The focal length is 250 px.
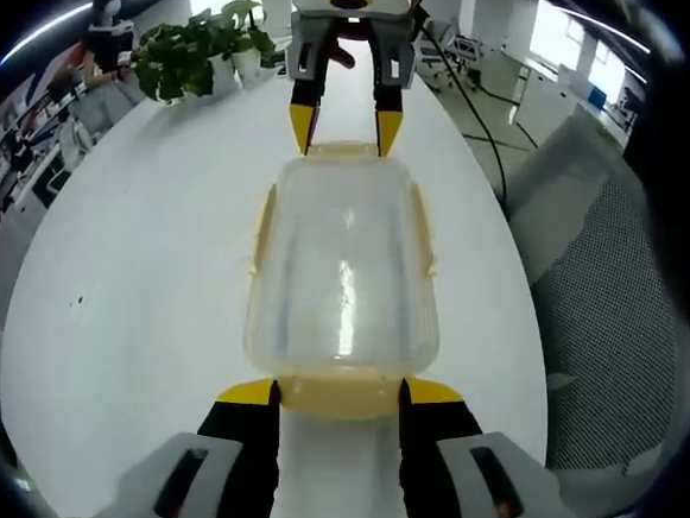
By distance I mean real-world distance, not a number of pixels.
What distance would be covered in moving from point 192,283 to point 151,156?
0.38 metres

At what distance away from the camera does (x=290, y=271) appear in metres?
0.21

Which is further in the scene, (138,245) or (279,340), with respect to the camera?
(138,245)

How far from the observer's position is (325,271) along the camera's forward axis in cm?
21.0

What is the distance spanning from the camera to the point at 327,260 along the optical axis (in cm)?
21.5

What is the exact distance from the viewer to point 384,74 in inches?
6.17

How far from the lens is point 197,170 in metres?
0.33

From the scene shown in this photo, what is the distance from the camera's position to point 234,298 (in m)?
0.22

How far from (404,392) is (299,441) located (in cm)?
12.0

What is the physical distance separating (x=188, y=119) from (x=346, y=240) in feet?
1.80

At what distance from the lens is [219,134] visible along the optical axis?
385 mm

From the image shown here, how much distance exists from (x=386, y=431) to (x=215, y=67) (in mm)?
749

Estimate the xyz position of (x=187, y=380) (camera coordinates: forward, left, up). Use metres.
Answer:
(0.177, 0.146, -0.110)

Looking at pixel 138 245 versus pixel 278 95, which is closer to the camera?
pixel 138 245

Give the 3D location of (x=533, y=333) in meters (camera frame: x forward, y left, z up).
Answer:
(0.195, -0.192, -0.075)

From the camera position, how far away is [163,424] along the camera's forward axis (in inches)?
5.94

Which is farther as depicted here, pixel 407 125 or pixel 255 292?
pixel 407 125
